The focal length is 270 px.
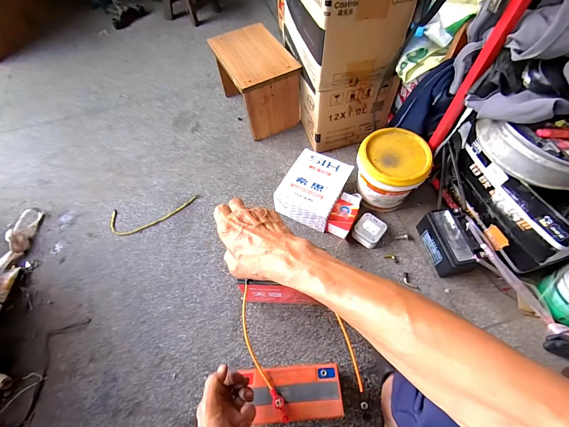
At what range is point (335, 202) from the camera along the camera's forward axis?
0.721m

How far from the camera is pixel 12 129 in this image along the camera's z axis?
1.017 metres

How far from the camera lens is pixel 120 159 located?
948 mm

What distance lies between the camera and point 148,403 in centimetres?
58.6

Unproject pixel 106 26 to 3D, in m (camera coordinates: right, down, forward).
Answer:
(-0.880, -0.919, 1.347)

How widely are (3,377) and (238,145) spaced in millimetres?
829

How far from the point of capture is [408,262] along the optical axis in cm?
71.8

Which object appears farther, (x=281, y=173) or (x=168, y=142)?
(x=168, y=142)

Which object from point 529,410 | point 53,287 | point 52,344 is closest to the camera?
point 529,410

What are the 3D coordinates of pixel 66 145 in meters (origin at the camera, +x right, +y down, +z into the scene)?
(-0.776, -0.241, 0.973)

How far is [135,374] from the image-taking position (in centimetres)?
61.7

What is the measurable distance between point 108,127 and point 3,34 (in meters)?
0.834

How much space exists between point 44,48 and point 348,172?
160.9 cm

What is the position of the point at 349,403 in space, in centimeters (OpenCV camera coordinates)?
(13.9, 40.2, 57.9)

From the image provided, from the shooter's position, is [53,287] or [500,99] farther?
[53,287]

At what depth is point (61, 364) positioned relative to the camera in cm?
62.9

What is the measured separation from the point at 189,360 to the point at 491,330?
27.38 inches

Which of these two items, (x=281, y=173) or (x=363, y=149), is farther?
(x=281, y=173)

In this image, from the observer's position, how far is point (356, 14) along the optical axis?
561mm

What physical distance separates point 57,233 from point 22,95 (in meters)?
0.726

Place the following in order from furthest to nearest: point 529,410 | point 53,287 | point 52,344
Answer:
point 53,287, point 52,344, point 529,410

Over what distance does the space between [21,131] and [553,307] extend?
5.595ft

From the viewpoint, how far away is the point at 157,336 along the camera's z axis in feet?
2.149
